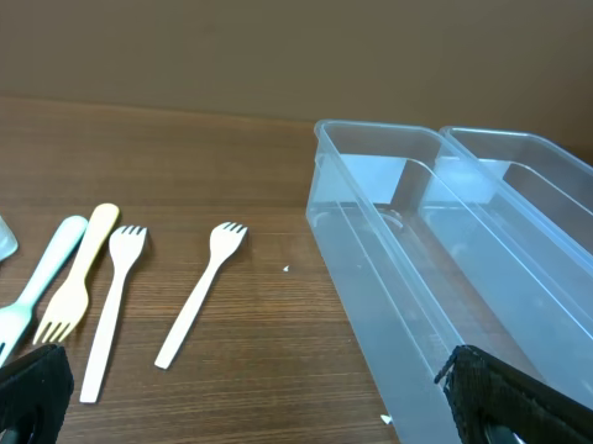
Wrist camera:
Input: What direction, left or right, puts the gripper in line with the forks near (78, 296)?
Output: Left.
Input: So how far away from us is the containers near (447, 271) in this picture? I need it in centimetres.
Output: Roughly 37.8 cm.
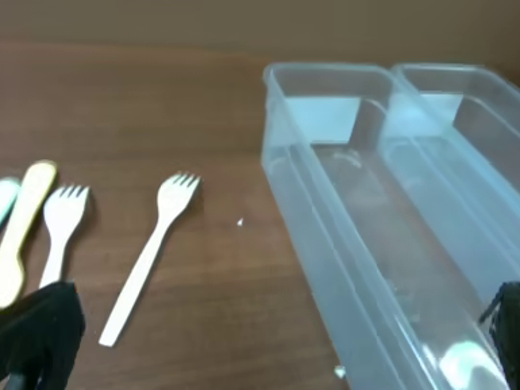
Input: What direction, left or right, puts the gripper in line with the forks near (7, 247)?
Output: Left.
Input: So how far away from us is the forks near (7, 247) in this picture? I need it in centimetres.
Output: Roughly 29.9 cm.
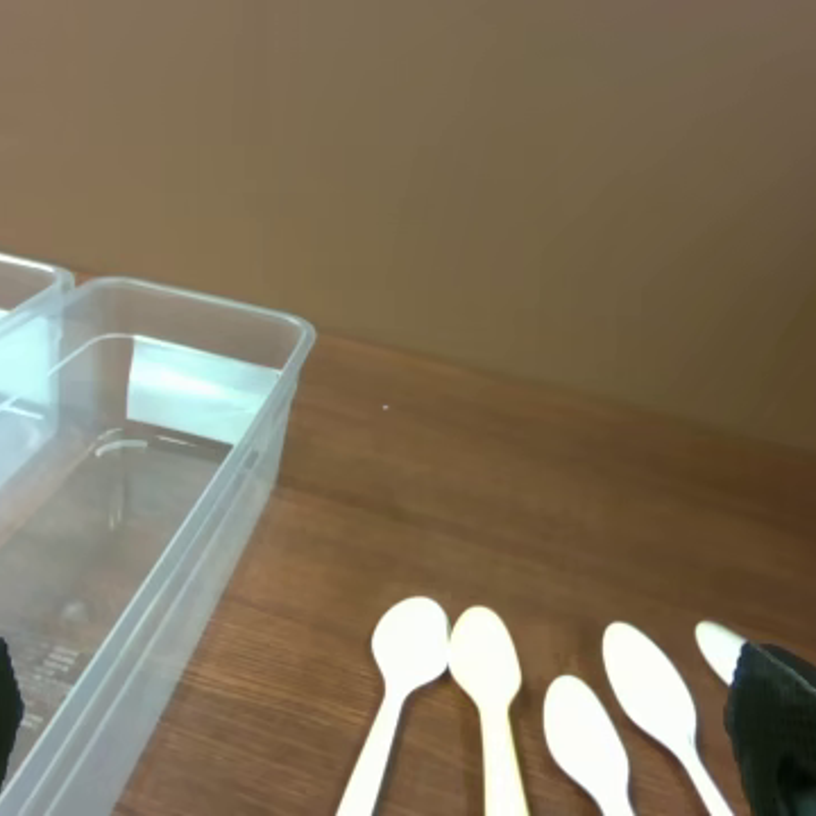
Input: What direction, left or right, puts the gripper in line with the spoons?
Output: Right.
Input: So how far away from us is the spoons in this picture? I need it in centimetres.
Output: Roughly 33.2 cm.
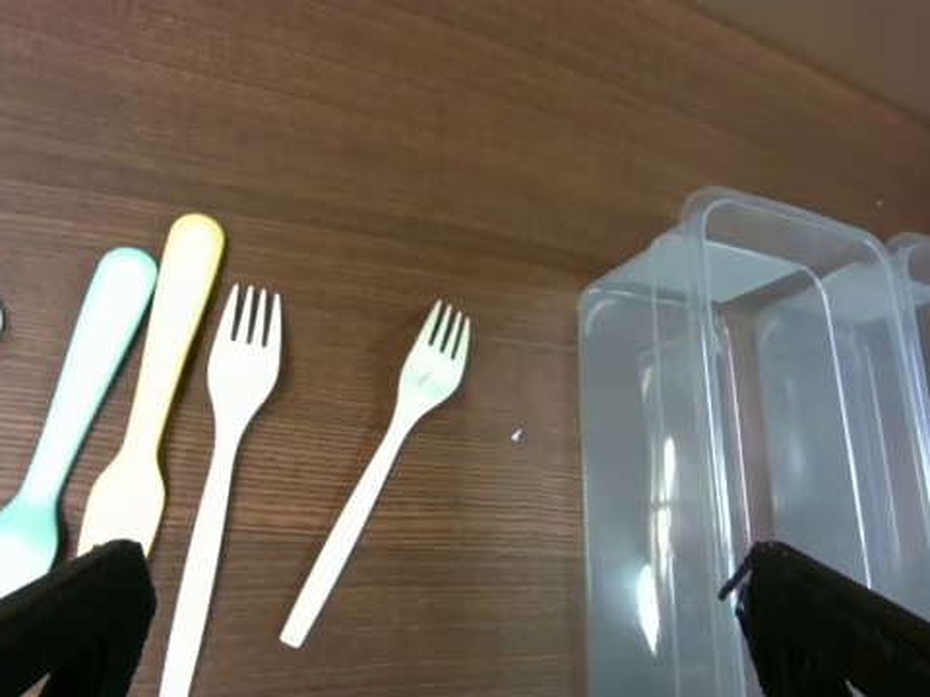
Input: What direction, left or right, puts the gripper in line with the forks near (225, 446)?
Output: Left.
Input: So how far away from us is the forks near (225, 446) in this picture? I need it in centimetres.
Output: Roughly 24.9 cm.
